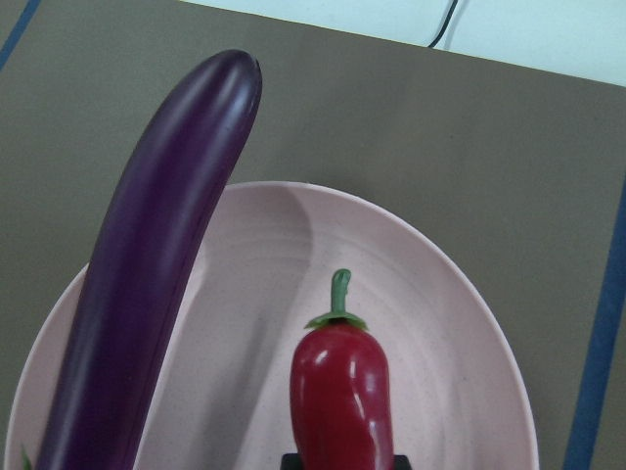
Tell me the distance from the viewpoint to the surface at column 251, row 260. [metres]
0.24 m

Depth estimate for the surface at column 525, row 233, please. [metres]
0.23 m

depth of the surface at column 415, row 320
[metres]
0.22 m

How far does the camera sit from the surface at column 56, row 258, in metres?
0.27 m

